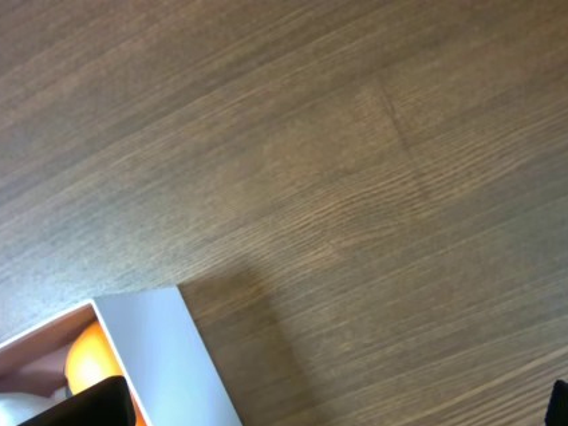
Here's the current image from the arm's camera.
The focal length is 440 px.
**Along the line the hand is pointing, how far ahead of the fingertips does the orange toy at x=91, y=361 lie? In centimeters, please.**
12.8 centimeters

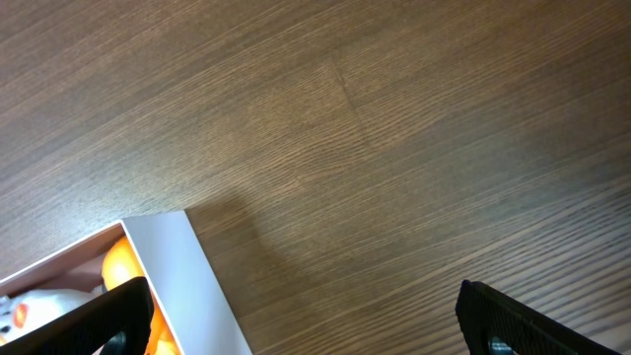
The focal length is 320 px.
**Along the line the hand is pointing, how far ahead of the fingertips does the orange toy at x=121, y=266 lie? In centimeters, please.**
12.7 centimeters

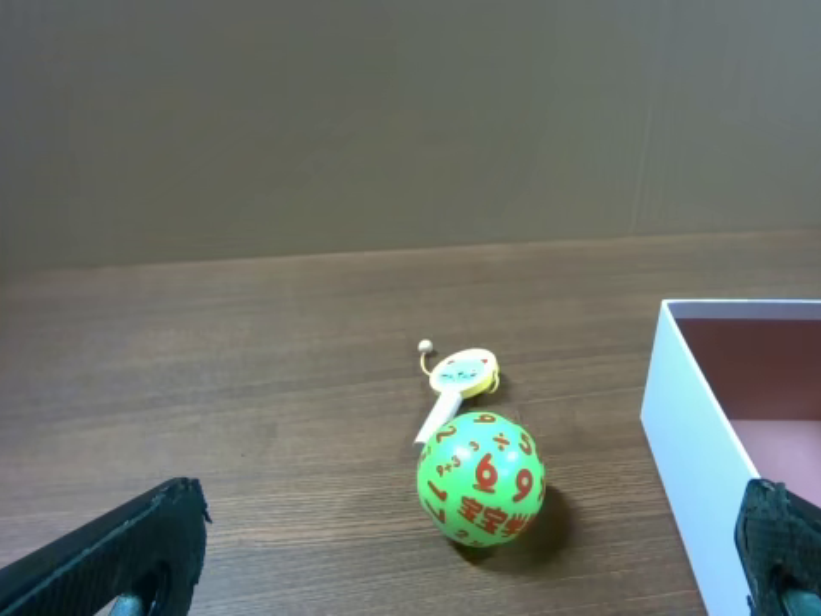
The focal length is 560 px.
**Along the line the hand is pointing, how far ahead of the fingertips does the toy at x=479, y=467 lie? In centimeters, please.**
12.8 centimeters

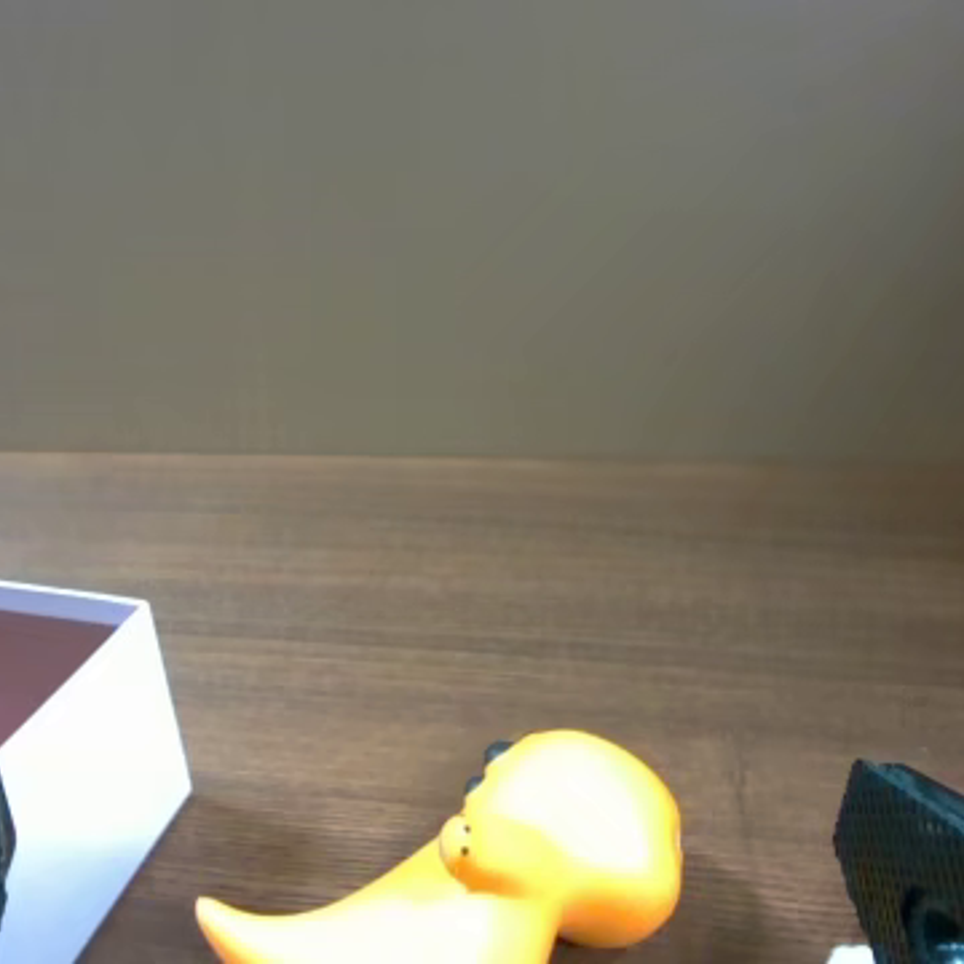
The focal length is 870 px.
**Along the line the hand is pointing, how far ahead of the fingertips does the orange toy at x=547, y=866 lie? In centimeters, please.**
10.4 centimeters

